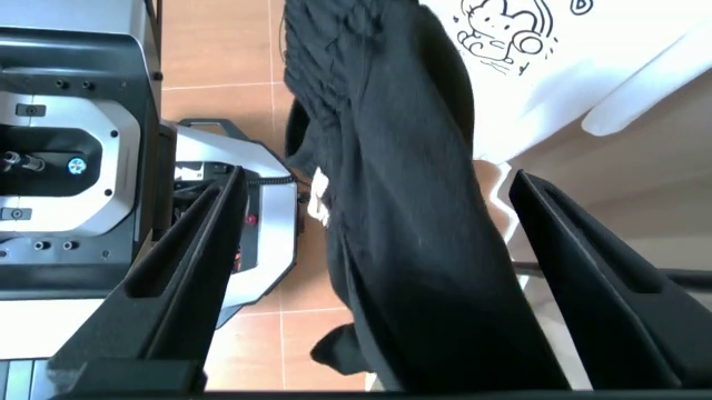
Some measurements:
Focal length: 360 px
Prompt: Depth of the surface at (51, 105) from the viewer in millimetres? A rough figure will do. Write numbers in words.
Response: Three hundred fifty-six millimetres

Prompt: Distance of the surface at (225, 110) from the lens in millimetres? A rough figure will do. Write numbers in words.
Response: One thousand two hundred thirty-two millimetres

Prompt: So how far away from us is the surface at (244, 302) in this picture in millimetres? A rough figure will do. Write numbers in words.
Response: Nine hundred sixty-three millimetres

Prompt: From this vantage point, how far off is the surface at (208, 177) in millimetres? A rough figure will do. Write numbers in words.
Response: One thousand twenty millimetres

